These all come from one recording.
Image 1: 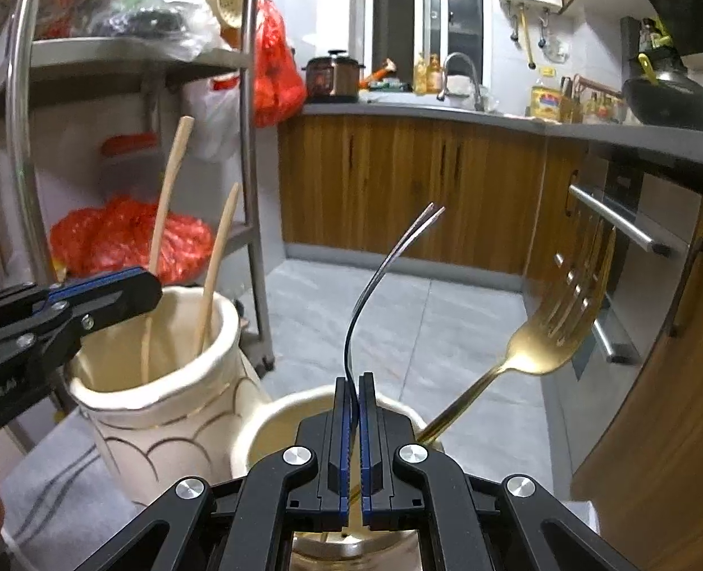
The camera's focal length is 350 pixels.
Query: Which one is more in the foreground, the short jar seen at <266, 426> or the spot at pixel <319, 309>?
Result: The short jar seen at <266, 426> sits closer.
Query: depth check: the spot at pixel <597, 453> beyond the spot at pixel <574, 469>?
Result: no
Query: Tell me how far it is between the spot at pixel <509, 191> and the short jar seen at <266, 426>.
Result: They're about 144.6 cm apart.
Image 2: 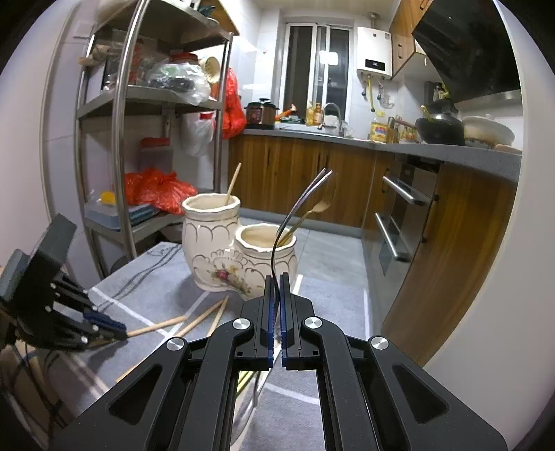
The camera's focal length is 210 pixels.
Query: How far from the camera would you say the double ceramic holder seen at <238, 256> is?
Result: Estimated at 26.8 cm.
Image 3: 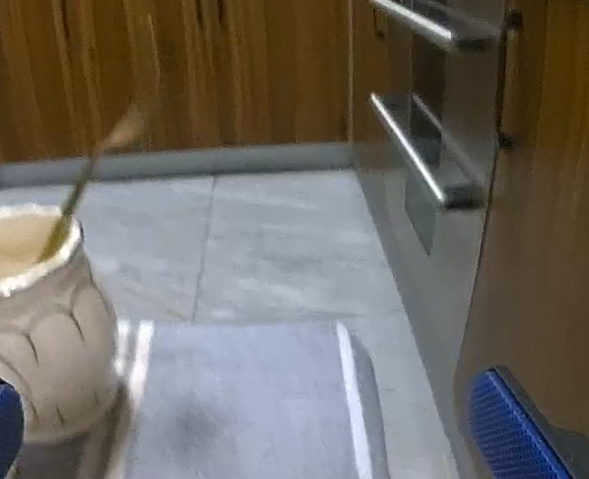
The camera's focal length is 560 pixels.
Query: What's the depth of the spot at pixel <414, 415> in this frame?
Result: Roughly 90.9 cm.
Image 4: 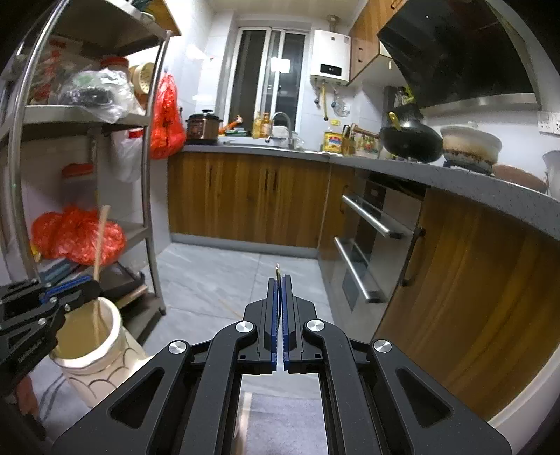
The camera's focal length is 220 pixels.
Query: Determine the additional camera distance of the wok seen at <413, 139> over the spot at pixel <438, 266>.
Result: About 40.1 cm.
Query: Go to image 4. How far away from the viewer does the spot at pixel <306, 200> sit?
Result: 149.3 cm or so.
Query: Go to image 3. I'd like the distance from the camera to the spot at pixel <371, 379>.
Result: That's 30.6 cm.
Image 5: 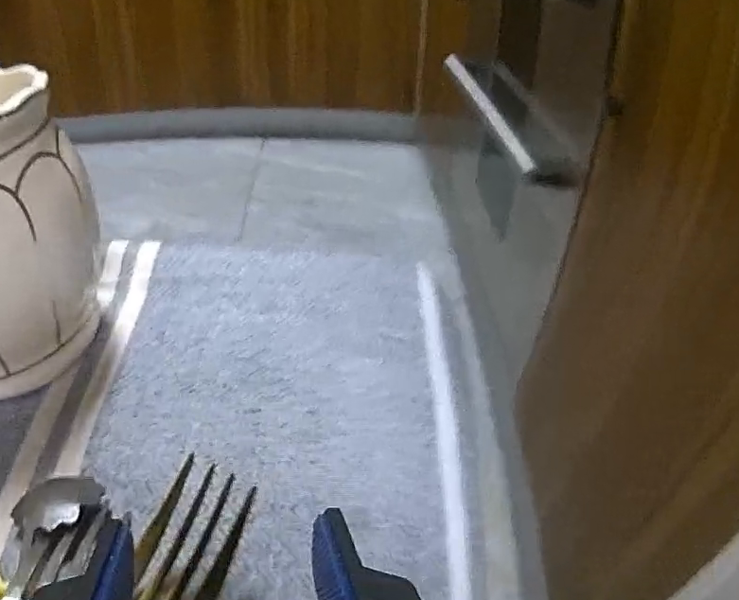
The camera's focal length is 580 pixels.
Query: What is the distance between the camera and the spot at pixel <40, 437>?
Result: 15.8 cm from the camera.
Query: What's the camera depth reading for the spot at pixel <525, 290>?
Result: 73.8 cm or so.
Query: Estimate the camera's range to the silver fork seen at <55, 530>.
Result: Roughly 13.0 cm.
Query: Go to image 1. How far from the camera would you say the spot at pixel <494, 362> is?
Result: About 107.3 cm.
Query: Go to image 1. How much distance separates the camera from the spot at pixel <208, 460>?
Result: Roughly 11.0 cm.
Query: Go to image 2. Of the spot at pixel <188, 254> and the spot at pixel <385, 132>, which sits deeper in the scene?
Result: The spot at pixel <385, 132> is the farther one.
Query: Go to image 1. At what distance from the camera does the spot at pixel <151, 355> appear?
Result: The depth is 14.7 cm.
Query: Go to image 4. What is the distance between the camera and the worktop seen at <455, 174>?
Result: Depth: 27.2 cm.
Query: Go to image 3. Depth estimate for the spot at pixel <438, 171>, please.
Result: The spot at pixel <438, 171> sits about 83.3 cm away.
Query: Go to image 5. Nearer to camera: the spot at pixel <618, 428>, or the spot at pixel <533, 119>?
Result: Looks like the spot at pixel <618, 428>.
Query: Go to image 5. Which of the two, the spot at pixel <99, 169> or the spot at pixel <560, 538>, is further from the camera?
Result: I think the spot at pixel <99, 169>.
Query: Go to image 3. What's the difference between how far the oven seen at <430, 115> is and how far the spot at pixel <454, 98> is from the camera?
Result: 12.5 cm farther.
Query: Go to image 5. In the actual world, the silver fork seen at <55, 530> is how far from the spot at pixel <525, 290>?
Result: It comes to 67.6 cm.
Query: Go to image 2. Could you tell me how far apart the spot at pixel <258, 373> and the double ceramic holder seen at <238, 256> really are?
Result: My estimate is 14.5 cm.
